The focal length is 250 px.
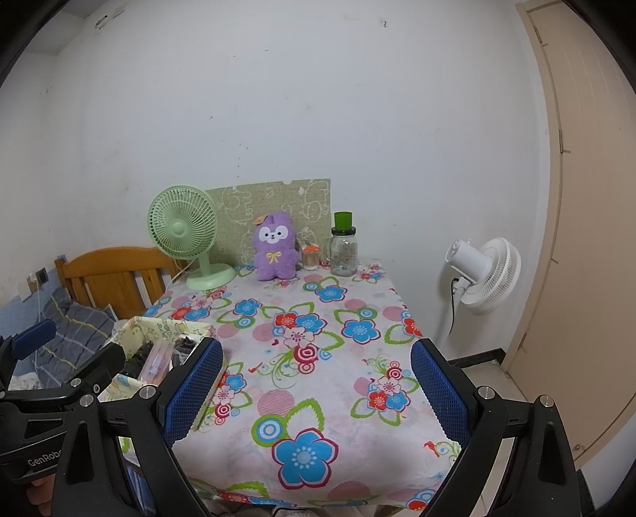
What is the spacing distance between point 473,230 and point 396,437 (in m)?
0.86

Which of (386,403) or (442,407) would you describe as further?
(386,403)

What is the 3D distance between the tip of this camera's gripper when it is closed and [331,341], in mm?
354

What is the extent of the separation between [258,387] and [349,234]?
47.6 cm

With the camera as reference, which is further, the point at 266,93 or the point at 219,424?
the point at 266,93

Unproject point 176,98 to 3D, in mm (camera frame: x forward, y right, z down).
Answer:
(596, -493, -613)

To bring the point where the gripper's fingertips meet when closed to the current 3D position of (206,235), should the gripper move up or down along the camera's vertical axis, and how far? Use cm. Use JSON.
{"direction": "up", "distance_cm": 13.7}

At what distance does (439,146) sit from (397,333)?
66.5 centimetres

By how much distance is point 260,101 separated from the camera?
0.64 metres

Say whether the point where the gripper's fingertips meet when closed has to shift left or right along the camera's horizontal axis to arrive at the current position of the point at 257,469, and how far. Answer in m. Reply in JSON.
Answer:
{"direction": "left", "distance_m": 0.076}

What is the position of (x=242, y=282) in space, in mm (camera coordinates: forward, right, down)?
(733, -227, 30)

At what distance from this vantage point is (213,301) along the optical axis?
0.63 metres

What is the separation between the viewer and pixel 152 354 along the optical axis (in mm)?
336

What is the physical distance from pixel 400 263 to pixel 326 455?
0.75m

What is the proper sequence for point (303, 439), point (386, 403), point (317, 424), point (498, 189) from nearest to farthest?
1. point (303, 439)
2. point (317, 424)
3. point (386, 403)
4. point (498, 189)

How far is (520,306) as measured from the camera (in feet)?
3.23

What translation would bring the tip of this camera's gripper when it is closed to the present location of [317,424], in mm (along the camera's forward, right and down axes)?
(168, 0, 176)

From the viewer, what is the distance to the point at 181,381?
0.07 m

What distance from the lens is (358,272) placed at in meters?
0.76

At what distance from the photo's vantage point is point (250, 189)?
76.1 cm

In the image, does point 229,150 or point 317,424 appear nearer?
point 317,424

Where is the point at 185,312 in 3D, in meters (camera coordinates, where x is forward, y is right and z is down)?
(0.579, -0.347, 0.107)

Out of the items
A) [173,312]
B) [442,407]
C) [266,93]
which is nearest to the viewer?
[442,407]

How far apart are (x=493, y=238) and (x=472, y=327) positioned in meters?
0.46

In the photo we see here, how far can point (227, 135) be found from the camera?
0.68 meters

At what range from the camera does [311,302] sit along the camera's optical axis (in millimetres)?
608

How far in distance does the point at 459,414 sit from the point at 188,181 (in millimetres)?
911
